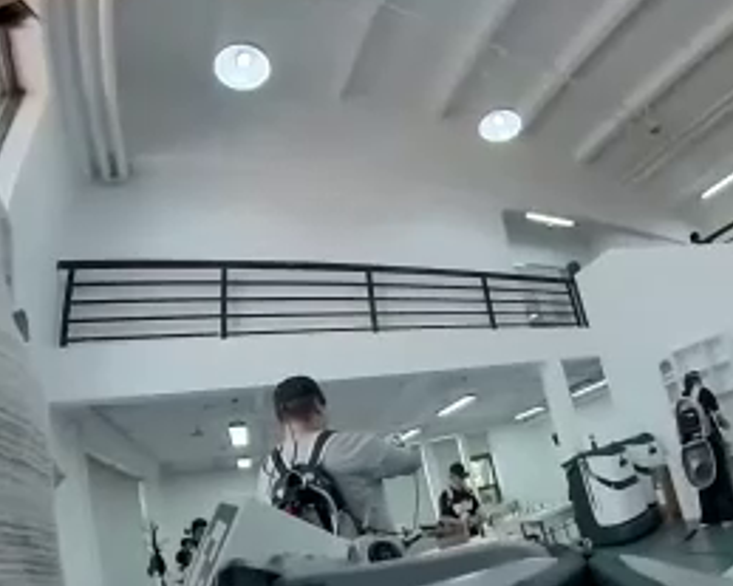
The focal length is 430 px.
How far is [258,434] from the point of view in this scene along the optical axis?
5541mm

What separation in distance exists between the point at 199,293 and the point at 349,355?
5.238 feet

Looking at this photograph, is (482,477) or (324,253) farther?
(482,477)

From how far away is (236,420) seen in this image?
5.12 metres

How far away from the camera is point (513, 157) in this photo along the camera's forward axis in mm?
6435

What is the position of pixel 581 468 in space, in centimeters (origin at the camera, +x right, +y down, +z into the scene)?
(208.6, 184.5, 381.3)

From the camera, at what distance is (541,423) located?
6148 millimetres

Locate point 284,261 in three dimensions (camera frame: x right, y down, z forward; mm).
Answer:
(-859, -324, 4897)

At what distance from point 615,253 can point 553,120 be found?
2.60 meters

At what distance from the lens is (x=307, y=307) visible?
476.0 cm

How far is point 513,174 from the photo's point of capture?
631.4 centimetres

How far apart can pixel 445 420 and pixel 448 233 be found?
9.042ft

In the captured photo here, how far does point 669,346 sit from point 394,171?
4.14m

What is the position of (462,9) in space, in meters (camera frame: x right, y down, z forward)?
(0.845, -3.433, 4.830)

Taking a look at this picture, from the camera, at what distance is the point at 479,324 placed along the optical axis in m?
5.14

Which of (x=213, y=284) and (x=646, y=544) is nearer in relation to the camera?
(x=646, y=544)

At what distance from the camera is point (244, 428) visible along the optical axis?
5.16 m

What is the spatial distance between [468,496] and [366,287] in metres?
2.53

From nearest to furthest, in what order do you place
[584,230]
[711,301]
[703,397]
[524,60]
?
1. [703,397]
2. [711,301]
3. [524,60]
4. [584,230]

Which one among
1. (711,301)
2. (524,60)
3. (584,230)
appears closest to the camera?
(711,301)

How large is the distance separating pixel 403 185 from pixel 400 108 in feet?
4.30

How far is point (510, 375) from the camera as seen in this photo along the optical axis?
16.681 ft

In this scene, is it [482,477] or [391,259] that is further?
[482,477]
